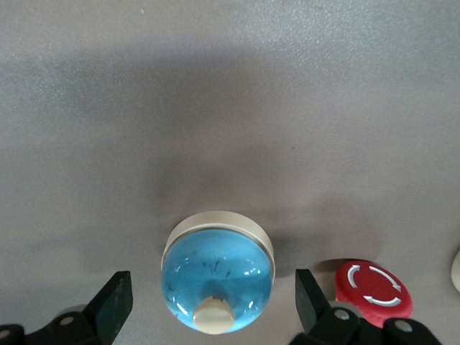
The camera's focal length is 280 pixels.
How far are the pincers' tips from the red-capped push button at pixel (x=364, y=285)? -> Close to 83 millimetres.
